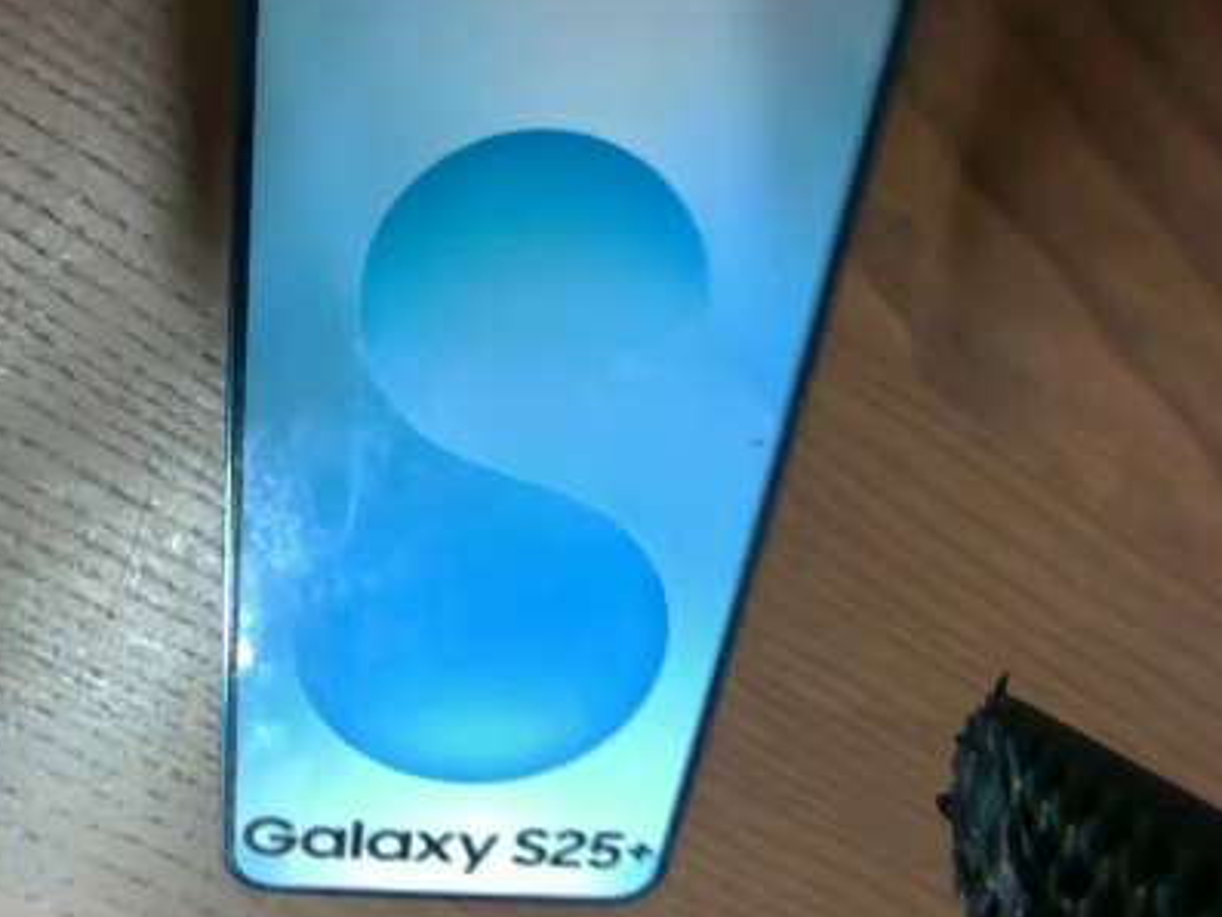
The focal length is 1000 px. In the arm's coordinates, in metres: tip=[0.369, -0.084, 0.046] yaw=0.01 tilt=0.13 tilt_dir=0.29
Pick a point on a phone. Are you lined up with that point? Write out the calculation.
Phone: pixel (567, 53)
Going straight down, the gripper lands at: (427, 509)
Error right in the image ≈ 0.016 m
Error up in the image ≈ 0.059 m
Image right, in the arm's axes = (cos(yaw), sin(yaw)) = (cos(0.01), sin(0.01)) = (1.000, 0.010)
Image up, in the arm's axes = (-sin(yaw), cos(yaw)) = (-0.010, 1.000)
Move = error right · image right + error up · image up = 0.016 · (1.000, 0.010) + 0.059 · (-0.010, 1.000) = (0.015, 0.059) m
Target = tip + move = (0.369, -0.084) + (0.015, 0.059) = (0.384, -0.025) m
Distance to move = √(0.015² + 0.059²) = 0.061 m
Lined up (within 0.02 m)? 0.061 ≥ 0.02, so no
